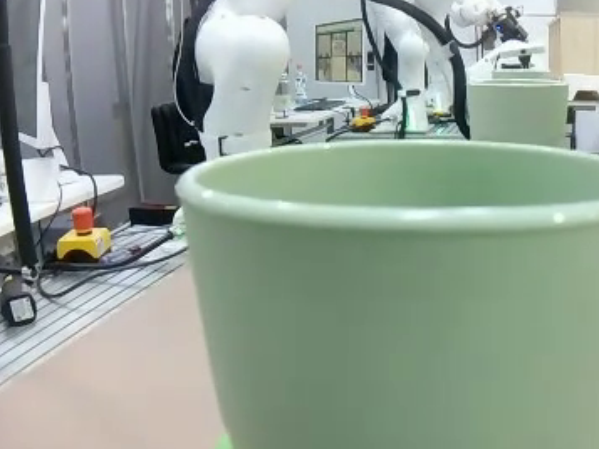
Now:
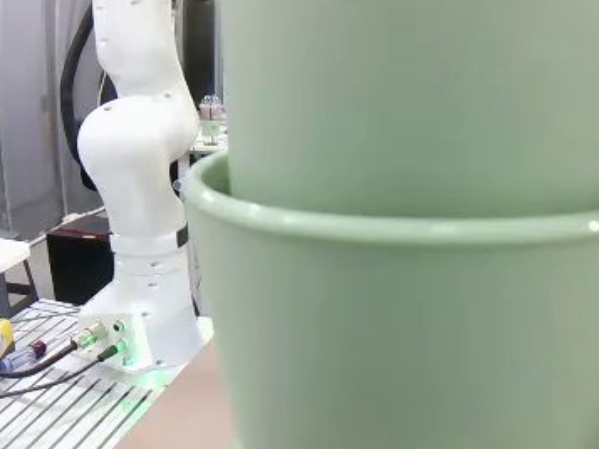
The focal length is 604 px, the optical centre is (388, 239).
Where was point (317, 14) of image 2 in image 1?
out of view
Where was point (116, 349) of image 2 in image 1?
hidden
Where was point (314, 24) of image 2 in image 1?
out of view
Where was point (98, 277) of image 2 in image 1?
hidden
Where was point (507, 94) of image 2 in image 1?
out of view
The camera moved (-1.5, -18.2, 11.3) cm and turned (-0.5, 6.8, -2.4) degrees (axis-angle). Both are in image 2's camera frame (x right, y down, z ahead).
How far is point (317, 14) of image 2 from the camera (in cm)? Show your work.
Same point in image 1: out of view, so can't triangulate
Estimated depth: about 6.1 cm
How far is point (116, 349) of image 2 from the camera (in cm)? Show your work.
Same point in image 1: hidden, so can't triangulate
Estimated depth: about 81.8 cm
